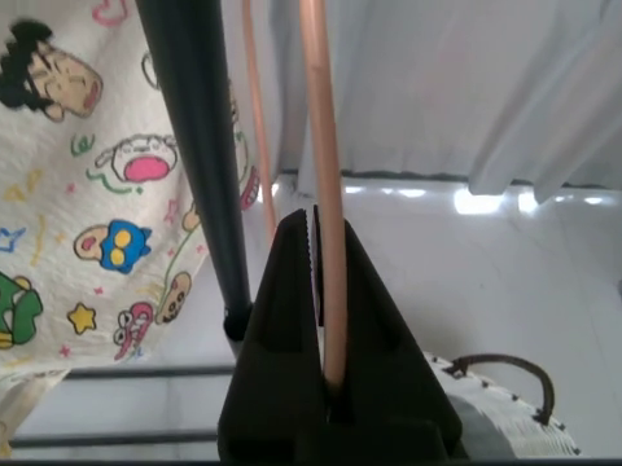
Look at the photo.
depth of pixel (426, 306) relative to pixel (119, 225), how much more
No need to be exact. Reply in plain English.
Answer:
Relative to pixel (119, 225), pixel (426, 306) is further back by 841mm.
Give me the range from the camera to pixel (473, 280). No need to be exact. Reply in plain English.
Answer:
The distance between the camera and pixel (473, 280) comes out to 1189mm.
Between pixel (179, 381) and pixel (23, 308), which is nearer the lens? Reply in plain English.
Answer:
Between pixel (23, 308) and pixel (179, 381), the one that comes first in depth is pixel (23, 308).
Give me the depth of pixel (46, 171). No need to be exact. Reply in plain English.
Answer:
The distance from the camera to pixel (46, 171) is 230mm.
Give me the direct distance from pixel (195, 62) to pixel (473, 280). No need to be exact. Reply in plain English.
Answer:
A string stretched from pixel (195, 62) to pixel (473, 280) would measure 1184mm.
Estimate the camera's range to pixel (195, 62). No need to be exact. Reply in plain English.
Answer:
Looking through the camera, pixel (195, 62) is about 121mm away.
